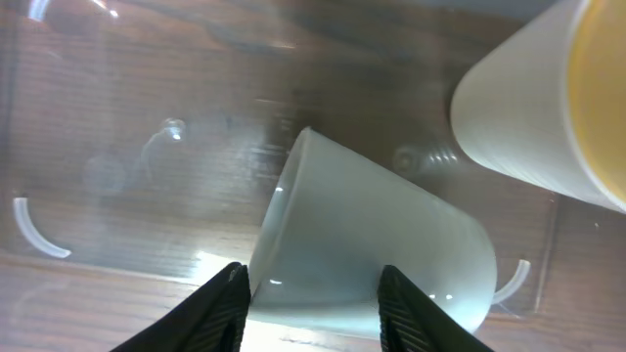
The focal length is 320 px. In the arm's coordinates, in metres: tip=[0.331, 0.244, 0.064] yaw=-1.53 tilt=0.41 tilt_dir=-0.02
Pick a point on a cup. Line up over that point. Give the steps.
Cup: pixel (353, 221)
Where the gripper would land: (308, 280)
Gap right in the image: about 0.016 m
Gap up in the image: about 0.018 m
Image right, in the arm's axes = (cos(yaw), sin(yaw)) = (cos(-1.53), sin(-1.53)) = (0.041, -0.999)
Image up, in the arm's axes = (-sin(yaw), cos(yaw)) = (0.999, 0.041)
Move = gap right * image right + gap up * image up = 0.016 * (0.041, -0.999) + 0.018 * (0.999, 0.041) = (0.019, -0.015) m
New position = tip + move = (0.331, 0.244) + (0.019, -0.015) = (0.350, 0.229) m
Length of the move = sqrt(0.019^2 + (-0.015)^2) = 0.024 m
Lined up before the move (within 0.02 m)? 0.024 >= 0.02, so no
